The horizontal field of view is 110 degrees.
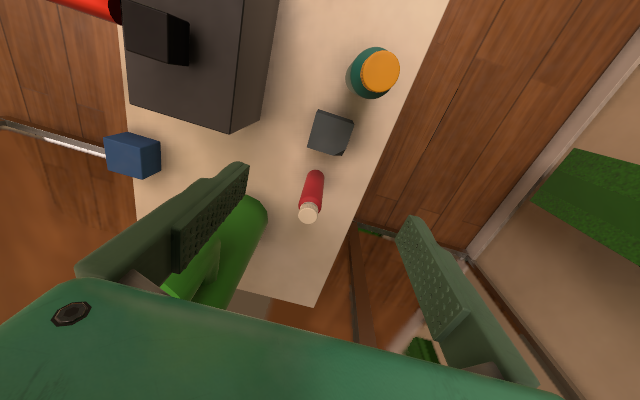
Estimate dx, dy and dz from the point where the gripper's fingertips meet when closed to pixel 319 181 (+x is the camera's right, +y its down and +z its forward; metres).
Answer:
(-0.005, -0.034, 0.227)

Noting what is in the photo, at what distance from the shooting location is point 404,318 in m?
0.872

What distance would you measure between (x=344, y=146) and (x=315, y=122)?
5.7 centimetres

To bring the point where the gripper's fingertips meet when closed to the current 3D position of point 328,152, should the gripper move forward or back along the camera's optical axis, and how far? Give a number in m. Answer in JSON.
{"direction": "forward", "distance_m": 0.210}

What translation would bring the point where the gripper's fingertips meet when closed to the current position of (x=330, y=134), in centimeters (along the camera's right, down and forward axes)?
(1.2, -10.4, 19.7)

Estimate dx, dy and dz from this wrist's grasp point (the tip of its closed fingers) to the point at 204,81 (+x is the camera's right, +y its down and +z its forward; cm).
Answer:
(-13.2, -13.4, 10.1)

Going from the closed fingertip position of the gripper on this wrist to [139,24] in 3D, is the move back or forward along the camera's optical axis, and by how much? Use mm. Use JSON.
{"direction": "forward", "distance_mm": 51}

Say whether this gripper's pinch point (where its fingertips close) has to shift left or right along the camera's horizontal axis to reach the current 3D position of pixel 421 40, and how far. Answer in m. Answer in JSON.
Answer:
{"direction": "right", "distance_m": 0.141}

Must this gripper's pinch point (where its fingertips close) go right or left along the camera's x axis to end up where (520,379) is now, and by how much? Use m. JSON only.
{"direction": "right", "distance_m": 0.053}

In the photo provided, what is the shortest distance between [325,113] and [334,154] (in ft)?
0.209

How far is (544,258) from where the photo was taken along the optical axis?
1019 mm

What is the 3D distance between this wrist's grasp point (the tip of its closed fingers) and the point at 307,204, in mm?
159

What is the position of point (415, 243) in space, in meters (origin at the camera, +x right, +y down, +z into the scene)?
(0.054, 0.025, 0.127)

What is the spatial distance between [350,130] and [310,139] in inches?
2.47

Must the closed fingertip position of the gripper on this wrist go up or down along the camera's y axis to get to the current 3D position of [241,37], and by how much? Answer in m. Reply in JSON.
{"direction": "up", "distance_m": 0.169}

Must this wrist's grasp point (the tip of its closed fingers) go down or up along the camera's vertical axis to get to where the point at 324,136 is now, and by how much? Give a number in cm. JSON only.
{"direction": "up", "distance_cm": 10.1}

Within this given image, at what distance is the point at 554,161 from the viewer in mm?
1083

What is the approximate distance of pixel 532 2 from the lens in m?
0.893

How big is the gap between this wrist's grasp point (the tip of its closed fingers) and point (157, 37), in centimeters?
21.8

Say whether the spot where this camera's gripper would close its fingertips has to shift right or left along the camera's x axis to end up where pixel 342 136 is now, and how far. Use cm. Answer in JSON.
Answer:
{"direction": "right", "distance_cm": 3.0}
